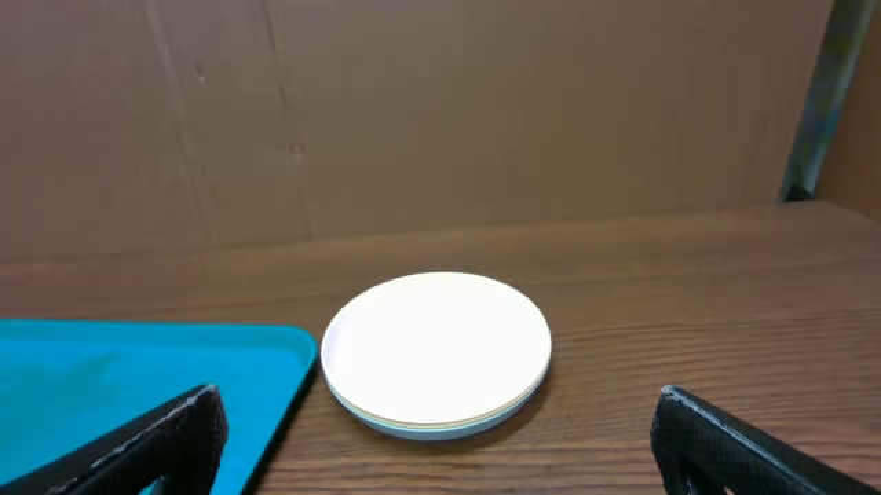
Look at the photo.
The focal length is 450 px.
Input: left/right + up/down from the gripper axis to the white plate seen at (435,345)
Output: left: 0.1 inches; down: 6.6 inches
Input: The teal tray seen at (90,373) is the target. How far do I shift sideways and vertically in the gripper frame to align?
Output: left: 12.4 inches; down: 7.9 inches
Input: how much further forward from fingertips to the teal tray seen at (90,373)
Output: 9.5 inches
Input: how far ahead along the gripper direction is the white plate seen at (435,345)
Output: 9.6 inches
